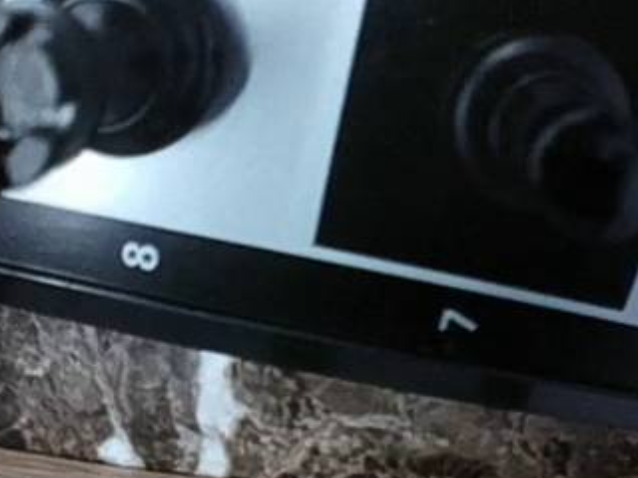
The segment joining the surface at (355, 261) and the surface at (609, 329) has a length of 2.7 centimetres.
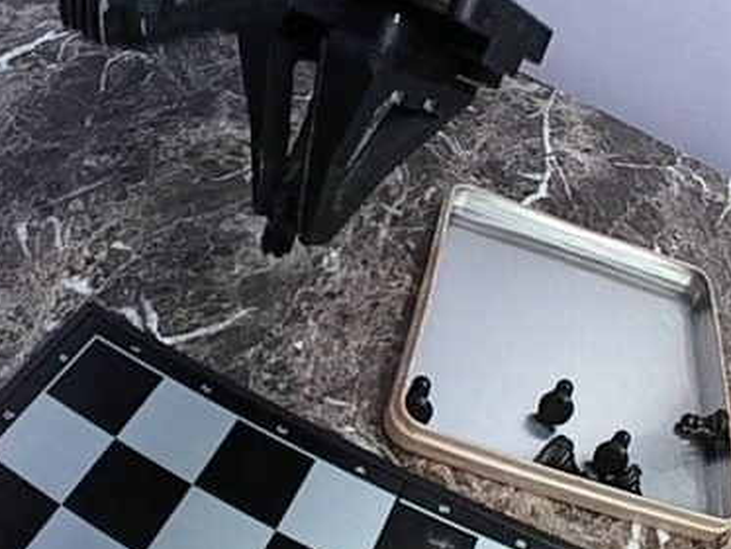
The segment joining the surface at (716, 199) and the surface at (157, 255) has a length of 41.4 centimetres.
